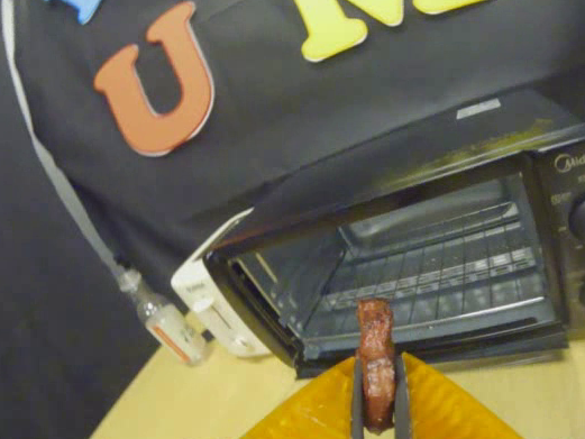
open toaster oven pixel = <429, 258>
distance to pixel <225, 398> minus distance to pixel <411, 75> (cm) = -11.1
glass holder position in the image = not in the image
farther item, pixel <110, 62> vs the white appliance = pixel <110, 62>
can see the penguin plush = no
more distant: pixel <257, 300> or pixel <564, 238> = pixel <257, 300>
